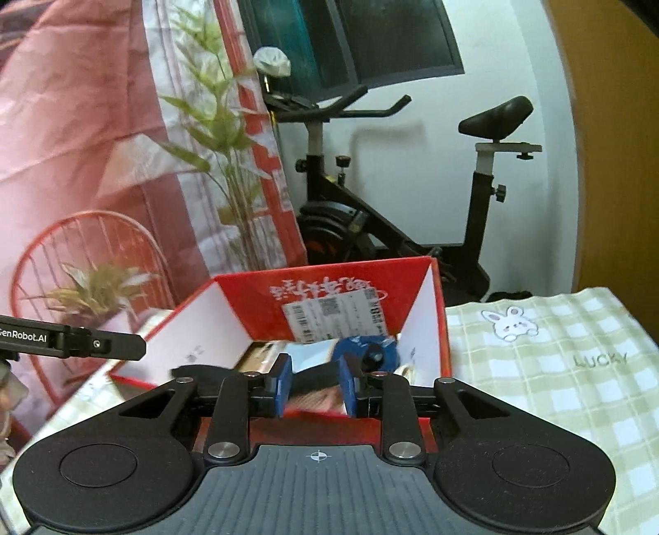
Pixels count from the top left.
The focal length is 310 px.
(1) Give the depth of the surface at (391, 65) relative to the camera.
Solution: 105.8 centimetres
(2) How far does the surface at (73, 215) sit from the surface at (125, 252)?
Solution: 16.2 centimetres
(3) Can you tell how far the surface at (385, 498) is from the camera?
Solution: 4.2 centimetres
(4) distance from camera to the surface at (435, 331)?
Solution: 22.4 centimetres
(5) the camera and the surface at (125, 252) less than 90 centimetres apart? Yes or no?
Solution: yes
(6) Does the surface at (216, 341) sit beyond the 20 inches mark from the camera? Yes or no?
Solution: no
